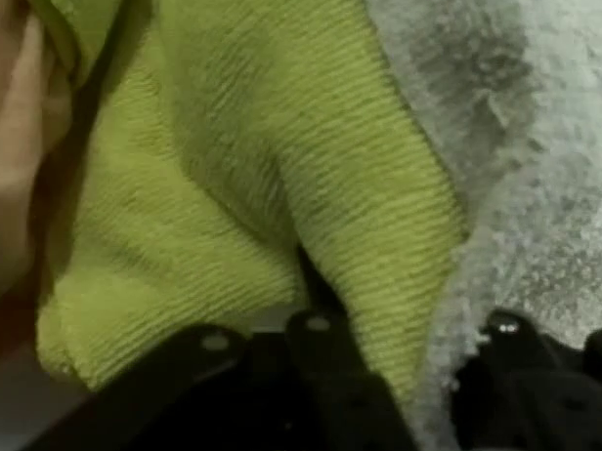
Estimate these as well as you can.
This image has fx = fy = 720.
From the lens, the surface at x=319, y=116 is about 136 millimeters away.
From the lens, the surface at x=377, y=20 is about 137 millimeters away.
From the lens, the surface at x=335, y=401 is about 99 millimeters away.
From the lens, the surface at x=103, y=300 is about 153 millimeters away.
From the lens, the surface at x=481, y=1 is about 129 millimeters away.
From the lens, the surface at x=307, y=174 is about 136 millimeters away.
